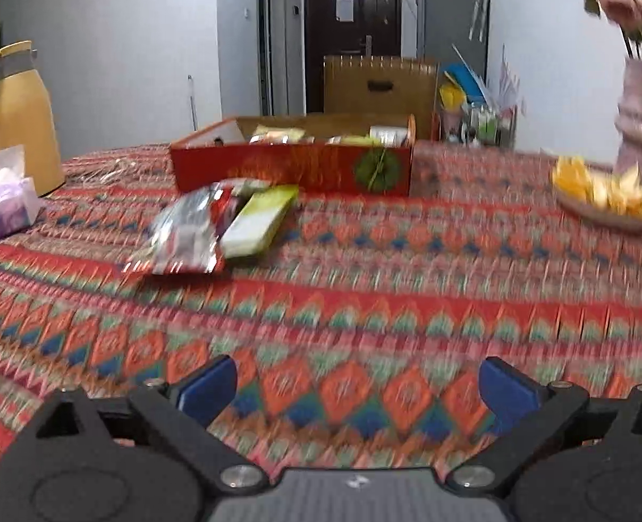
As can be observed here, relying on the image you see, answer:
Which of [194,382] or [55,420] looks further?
[194,382]

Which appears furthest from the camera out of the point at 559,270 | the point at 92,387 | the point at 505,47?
the point at 505,47

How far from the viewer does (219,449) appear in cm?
6.4

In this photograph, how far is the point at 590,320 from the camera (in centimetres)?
25.3

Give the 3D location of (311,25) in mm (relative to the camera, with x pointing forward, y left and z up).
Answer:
(4257, 178, 2901)

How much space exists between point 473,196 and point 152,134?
3.164 metres

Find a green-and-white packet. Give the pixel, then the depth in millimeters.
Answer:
(263, 219), 385 millimeters

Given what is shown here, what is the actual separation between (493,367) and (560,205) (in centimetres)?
44.1

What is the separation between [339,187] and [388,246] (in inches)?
5.67

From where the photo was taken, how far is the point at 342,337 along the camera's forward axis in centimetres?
26.4

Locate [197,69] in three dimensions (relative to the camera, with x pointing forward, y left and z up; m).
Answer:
(2.673, 0.973, 1.451)

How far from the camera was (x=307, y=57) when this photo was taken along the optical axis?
4.475m

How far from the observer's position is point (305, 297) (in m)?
0.307

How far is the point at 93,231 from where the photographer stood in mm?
446

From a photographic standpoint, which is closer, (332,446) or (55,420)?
(55,420)

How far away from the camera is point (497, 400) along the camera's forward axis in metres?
0.110

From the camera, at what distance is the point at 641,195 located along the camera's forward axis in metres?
0.388

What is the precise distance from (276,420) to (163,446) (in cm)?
14.6
